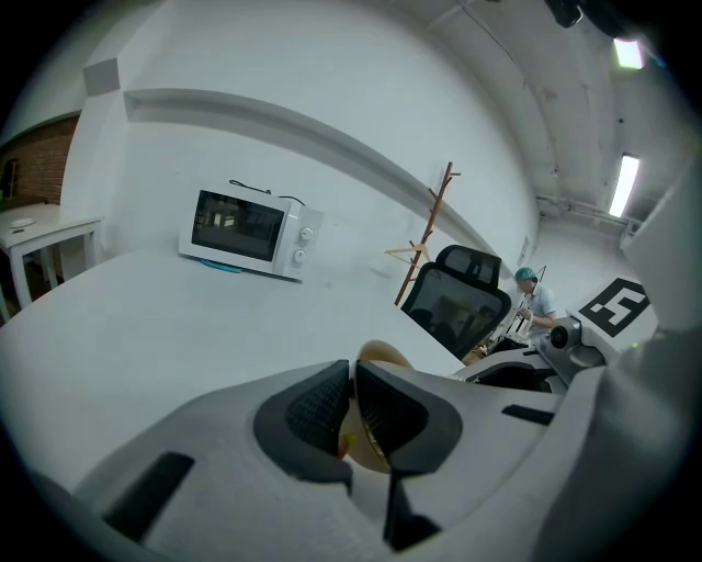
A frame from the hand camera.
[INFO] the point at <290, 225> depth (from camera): 18.4 in
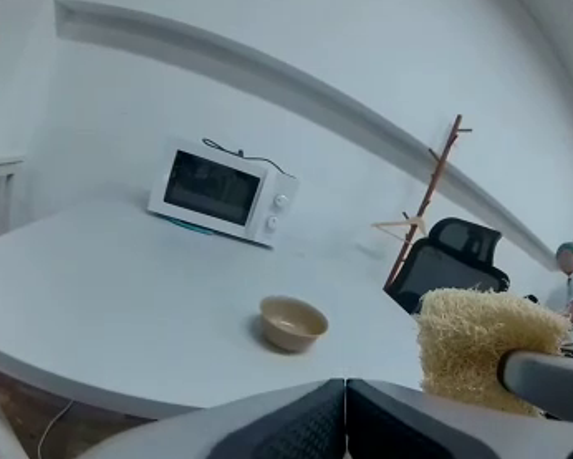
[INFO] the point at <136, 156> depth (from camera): 46.1 in
